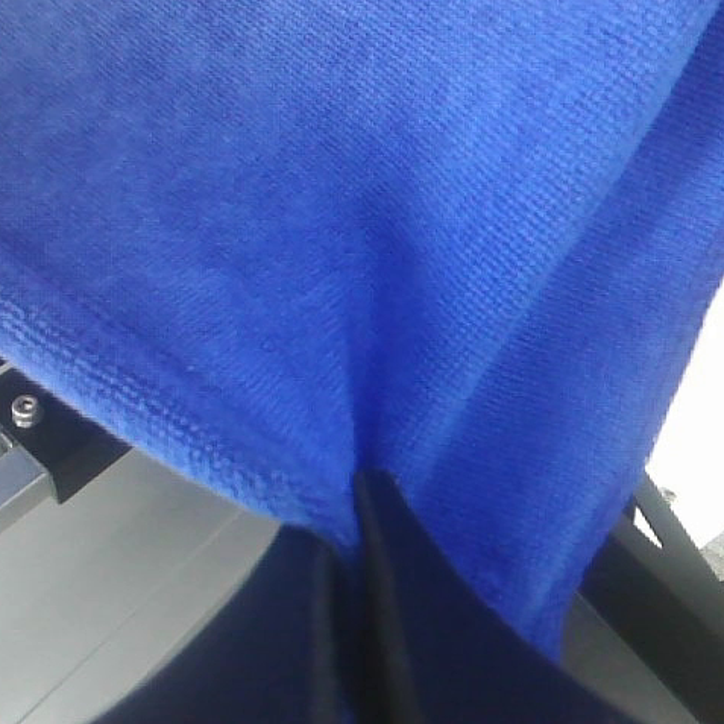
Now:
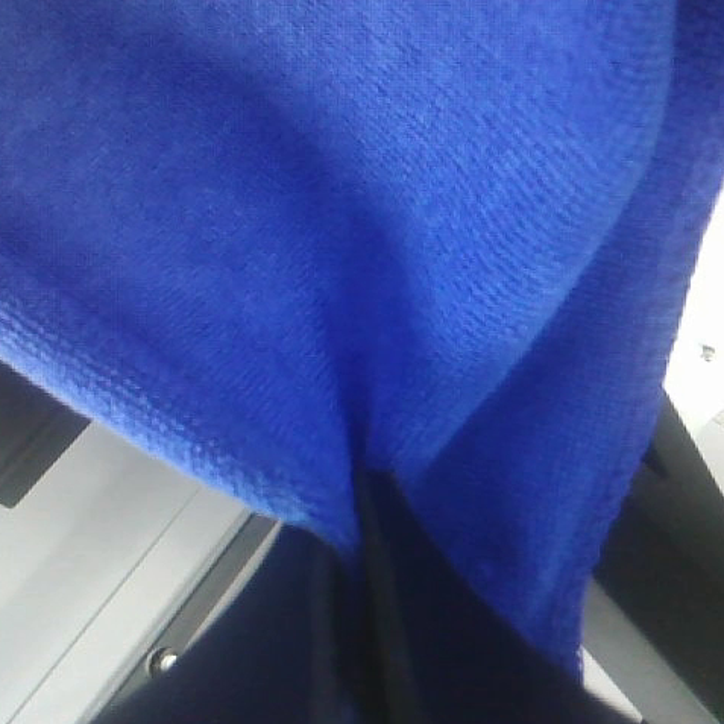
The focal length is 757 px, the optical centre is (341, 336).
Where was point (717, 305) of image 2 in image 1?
[681, 450]
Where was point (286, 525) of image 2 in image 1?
on the gripper
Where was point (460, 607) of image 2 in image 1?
on the gripper
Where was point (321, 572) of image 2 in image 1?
on the gripper
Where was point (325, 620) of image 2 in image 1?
on the gripper
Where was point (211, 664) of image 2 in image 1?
on the gripper
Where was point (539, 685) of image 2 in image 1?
on the gripper
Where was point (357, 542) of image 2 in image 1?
on the gripper
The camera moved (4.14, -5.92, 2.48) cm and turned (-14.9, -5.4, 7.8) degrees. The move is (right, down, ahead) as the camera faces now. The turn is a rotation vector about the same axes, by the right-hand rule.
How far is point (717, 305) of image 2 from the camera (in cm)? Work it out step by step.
In image 1: (681, 450)
Lens distortion: small
With the camera's turn undone = (681, 450) rotated by (14.9, 5.4, -7.8) degrees = (771, 198)
Disparity in y = 198 - 305 = -107 px
Pixels from centre = 198 - 336 = -138 px
Depth = (focal length · move down - pixels from centre · move ahead) / disparity = (757 · (-5.92) - (-138) · 2.48) / (-107) = (-4481.44 - (-342.24)) / (-107) = -4139.2 / (-107) = 38.7 cm
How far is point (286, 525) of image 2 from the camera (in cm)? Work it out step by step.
In image 1: it moves with the camera, so can't triangulate
Depth ≈ 9.9 cm
